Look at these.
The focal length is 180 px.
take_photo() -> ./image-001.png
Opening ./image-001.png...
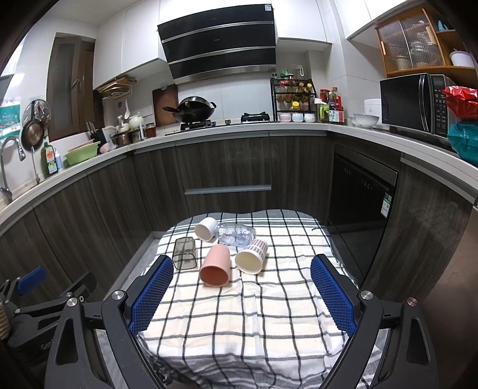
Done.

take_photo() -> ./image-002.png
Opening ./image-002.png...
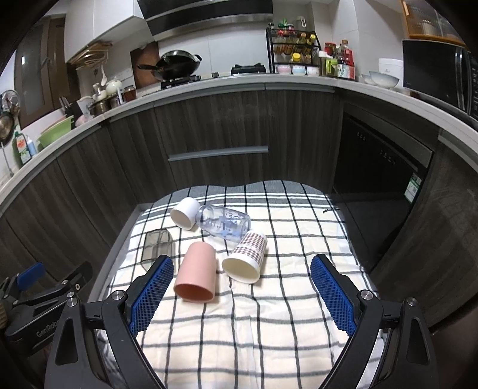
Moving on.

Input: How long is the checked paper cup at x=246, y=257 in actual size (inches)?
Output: about 4.1 inches
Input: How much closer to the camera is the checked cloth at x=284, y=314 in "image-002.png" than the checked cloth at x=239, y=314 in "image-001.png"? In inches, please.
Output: 2.8 inches
